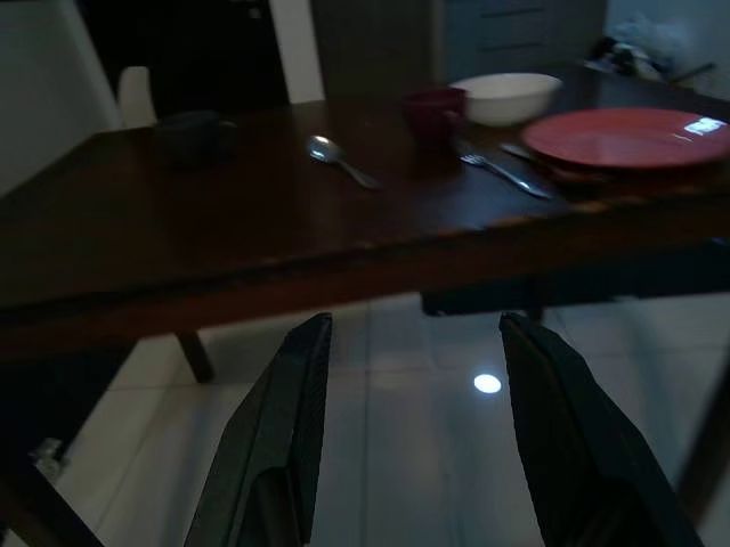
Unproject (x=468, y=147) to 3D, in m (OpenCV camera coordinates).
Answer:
(0.124, -0.144, 0.552)

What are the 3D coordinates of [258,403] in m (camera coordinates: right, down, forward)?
(-0.019, 0.024, 0.080)

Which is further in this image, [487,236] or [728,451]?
[728,451]

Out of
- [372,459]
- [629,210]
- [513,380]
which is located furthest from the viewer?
[372,459]

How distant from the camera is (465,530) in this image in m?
0.812

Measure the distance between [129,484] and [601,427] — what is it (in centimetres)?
120.1

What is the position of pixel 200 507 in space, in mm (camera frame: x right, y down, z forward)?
(-23, 33, 63)

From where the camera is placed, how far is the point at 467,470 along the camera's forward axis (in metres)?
0.911

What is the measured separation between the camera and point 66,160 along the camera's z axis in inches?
32.48

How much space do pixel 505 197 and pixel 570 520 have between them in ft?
1.203

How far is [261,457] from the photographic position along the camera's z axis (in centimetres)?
6.8

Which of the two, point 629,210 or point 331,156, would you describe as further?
point 331,156

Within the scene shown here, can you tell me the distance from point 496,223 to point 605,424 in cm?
31.0

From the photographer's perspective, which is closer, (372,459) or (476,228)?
(476,228)

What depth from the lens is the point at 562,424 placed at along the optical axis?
0.077 m

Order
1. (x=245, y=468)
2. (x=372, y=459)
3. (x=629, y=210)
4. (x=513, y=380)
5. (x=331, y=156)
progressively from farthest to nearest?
(x=372, y=459) > (x=331, y=156) > (x=629, y=210) > (x=513, y=380) > (x=245, y=468)

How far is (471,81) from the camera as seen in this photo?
703mm

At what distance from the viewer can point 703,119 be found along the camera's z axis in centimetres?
49.0

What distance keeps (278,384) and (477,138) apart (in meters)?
0.558

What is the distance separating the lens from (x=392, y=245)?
1.219ft

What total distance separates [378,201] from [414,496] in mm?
659

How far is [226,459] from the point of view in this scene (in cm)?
7.0

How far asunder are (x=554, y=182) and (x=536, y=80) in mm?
317
